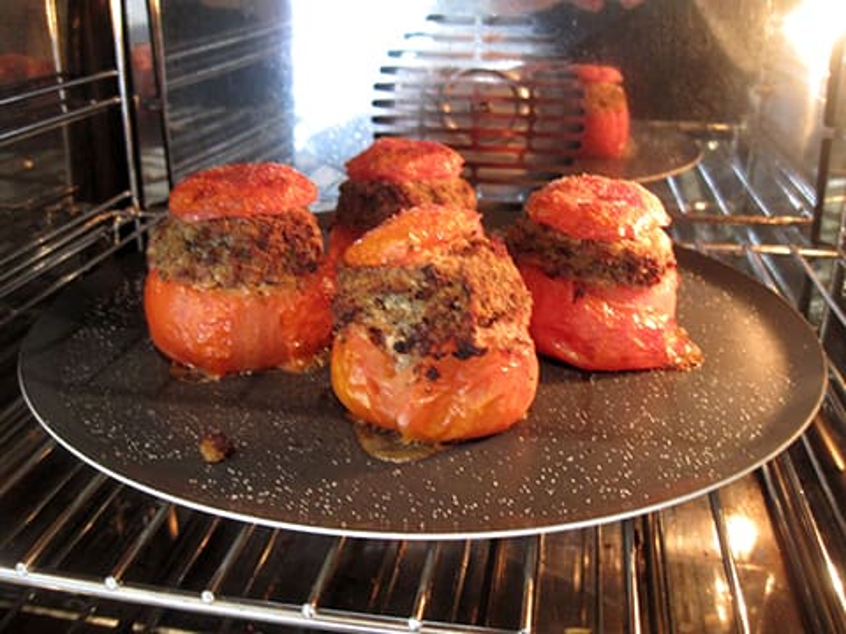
depth of the tomato lid seen at 242,192: 646 mm
sensor-to-dark speckled baking stone distance: 554 mm
range to the baked tomato bottom seen at 432,390: 578 mm
the point at 503,138 depth (from camera): 833 mm
the point at 50,171 z distance from camera: 777 mm
est. distance the baked tomato bottom seen at 432,390 to the tomato lid seen at 242,192: 137 mm
estimated depth of the point at 416,398: 578 mm
